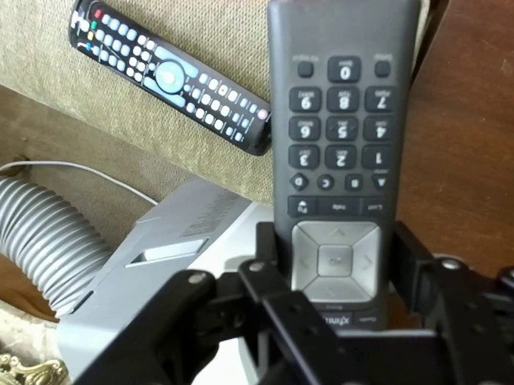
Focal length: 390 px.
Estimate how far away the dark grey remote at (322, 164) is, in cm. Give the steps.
Real size ≈ 4.5 cm
Edge pixels: (273, 164), (400, 164)
Size in the image = 400 − 273 = 127 px
Distance from the camera = focal length × real size / size in the image = 390 × 4.5 / 127 = 13.8 cm
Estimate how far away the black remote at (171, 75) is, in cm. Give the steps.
Real size ≈ 4.5 cm
Edge pixels: (158, 97), (185, 53)
Size in the image = √((185 − 158)² + (97 − 53)²) = 52 px
Distance from the camera = focal length × real size / size in the image = 390 × 4.5 / 52 = 33.8 cm
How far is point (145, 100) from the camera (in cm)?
38.3
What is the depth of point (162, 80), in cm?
33.9
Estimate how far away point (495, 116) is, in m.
0.44
